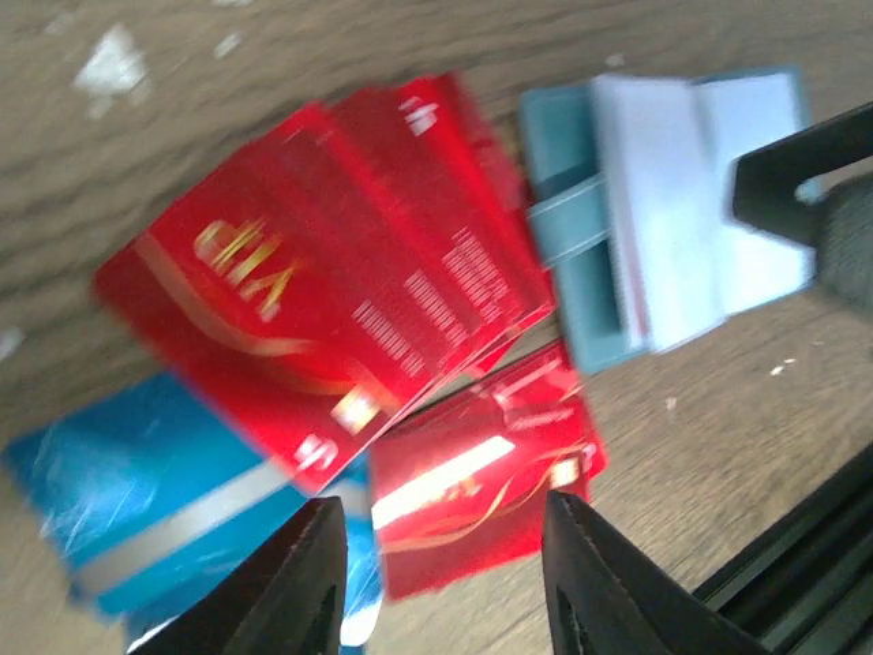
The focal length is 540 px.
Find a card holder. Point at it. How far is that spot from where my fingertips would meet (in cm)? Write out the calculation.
Where the fingertips would meet: at (445, 527), depth ~ 9.5 cm
Card holder: at (568, 219), depth ~ 18.1 cm
Forward = object depth - fingertip depth = 18.1 - 9.5 = 8.6 cm
Right of the fingertips ~ 4.2 cm
Down from the fingertips ~ -7.3 cm
Distance = sqrt(forward**2 + right**2 + down**2) = sqrt(8.6**2 + 4.2**2 + (-7.3)**2) = 12.0 cm
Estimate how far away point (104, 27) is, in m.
0.14
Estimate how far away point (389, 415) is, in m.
0.17
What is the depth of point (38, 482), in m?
0.14
